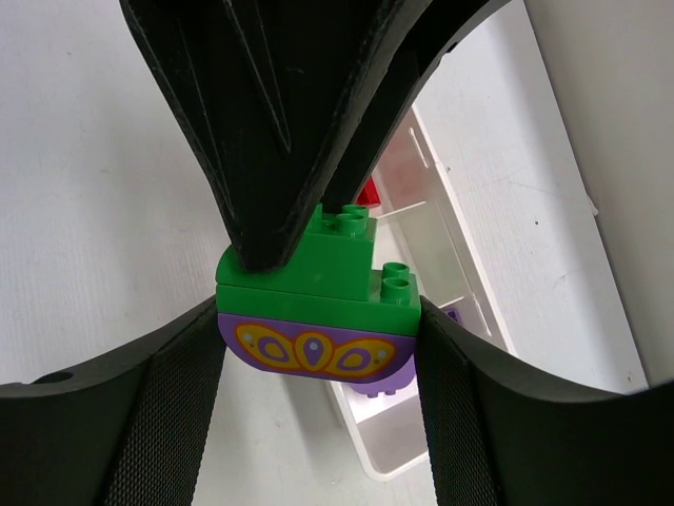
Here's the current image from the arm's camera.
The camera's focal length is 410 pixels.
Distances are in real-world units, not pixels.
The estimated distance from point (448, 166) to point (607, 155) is 19.1 centimeters.
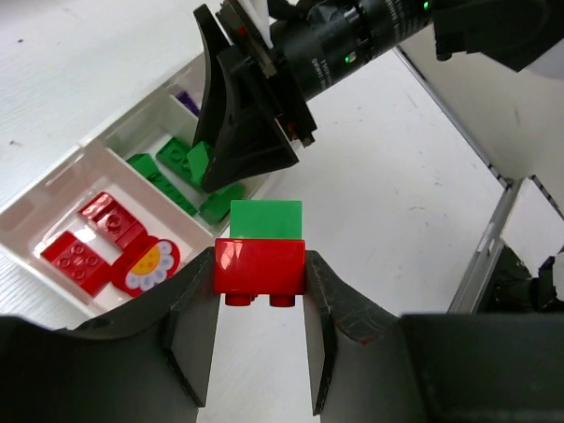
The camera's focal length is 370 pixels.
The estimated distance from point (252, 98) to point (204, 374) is 17.4 centimeters.
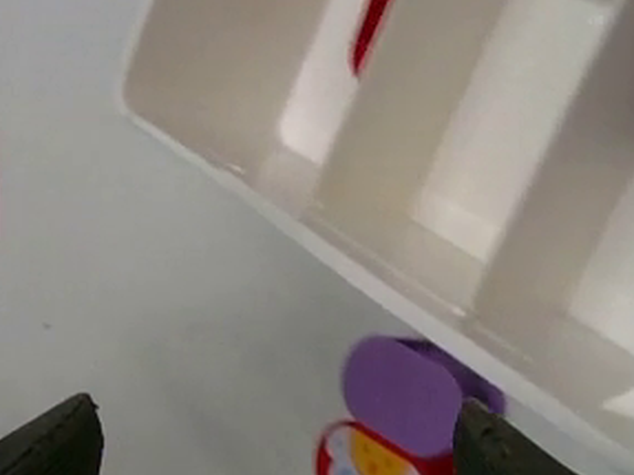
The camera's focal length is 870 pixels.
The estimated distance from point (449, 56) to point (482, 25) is 2.0 centimeters.
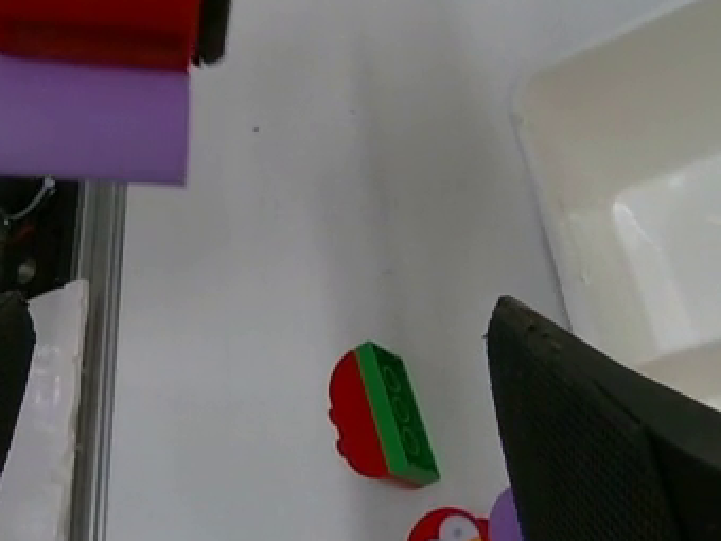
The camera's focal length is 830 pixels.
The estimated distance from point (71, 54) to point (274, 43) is 46.7 centimeters.
